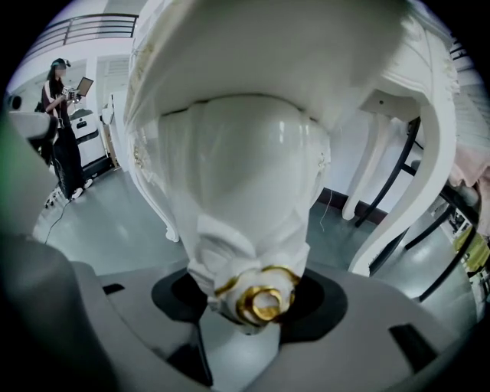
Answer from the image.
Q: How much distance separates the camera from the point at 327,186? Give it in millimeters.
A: 606 mm.
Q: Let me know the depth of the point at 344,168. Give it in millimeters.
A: The camera is 507 mm from the point at 344,168.
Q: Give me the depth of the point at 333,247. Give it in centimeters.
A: 45.1 cm.
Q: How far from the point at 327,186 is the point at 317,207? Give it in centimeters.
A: Around 14.1 cm.
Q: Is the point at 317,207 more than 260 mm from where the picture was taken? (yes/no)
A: Yes
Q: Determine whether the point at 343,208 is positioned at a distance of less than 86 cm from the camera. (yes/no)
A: Yes
